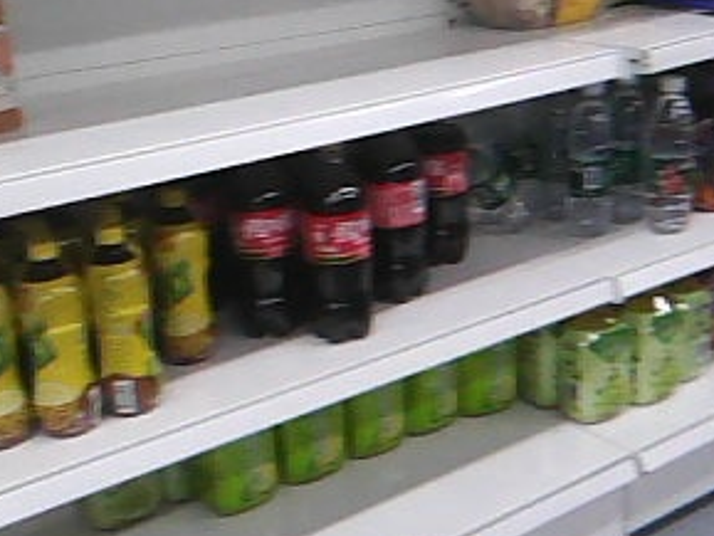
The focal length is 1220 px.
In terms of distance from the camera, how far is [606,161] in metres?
1.782

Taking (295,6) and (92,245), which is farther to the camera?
(295,6)

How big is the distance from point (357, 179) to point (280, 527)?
459mm

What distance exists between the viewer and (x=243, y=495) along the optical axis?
1.574 m

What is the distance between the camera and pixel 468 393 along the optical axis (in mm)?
1769

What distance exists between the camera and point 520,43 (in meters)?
1.617

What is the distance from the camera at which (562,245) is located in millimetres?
1758

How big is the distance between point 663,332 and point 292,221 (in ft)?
2.086

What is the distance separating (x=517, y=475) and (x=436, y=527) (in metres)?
0.163

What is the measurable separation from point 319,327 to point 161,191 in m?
0.246

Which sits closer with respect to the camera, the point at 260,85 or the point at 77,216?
the point at 77,216

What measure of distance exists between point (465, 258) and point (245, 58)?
412 millimetres

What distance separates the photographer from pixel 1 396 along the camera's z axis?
1.262 meters

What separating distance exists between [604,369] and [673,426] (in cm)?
13.8

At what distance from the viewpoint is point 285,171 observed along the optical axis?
147.8 cm

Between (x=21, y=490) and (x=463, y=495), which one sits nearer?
(x=21, y=490)

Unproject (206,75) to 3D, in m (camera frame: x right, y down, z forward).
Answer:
(-0.180, -0.231, 1.508)

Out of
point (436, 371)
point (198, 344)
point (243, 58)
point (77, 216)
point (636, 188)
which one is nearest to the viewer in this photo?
point (77, 216)

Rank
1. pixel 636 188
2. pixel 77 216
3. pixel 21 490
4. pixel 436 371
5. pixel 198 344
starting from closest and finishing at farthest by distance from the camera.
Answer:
pixel 21 490 → pixel 77 216 → pixel 198 344 → pixel 436 371 → pixel 636 188

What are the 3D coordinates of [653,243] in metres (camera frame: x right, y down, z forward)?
(0.428, -0.036, 1.749)

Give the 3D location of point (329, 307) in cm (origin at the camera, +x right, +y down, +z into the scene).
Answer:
(-3.3, 4.8, 145.9)

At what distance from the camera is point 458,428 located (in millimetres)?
1770

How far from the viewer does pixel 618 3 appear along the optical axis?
6.017ft
